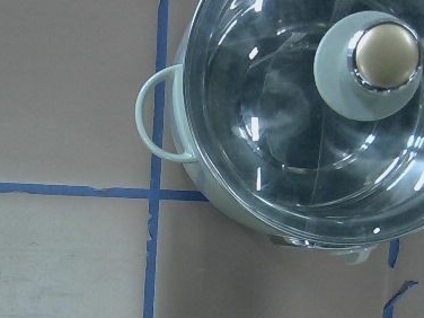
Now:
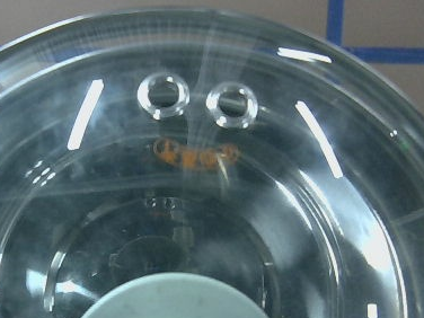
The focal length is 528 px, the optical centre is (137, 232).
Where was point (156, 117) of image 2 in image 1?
out of view
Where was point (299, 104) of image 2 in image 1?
out of view
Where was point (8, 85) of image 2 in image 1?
out of view
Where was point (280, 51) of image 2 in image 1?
out of view
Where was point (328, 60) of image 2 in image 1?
out of view
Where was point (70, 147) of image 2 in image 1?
out of view
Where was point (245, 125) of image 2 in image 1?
out of view
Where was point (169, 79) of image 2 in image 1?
out of view
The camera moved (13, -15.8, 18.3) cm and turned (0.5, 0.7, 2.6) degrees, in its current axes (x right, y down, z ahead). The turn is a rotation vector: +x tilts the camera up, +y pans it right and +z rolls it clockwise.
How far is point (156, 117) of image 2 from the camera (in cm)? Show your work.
Match in image 1: out of view, so can't triangulate
Depth by eye: about 17.6 cm
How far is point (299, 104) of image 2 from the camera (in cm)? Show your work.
Match in image 1: out of view, so can't triangulate
Depth by eye: about 17.2 cm
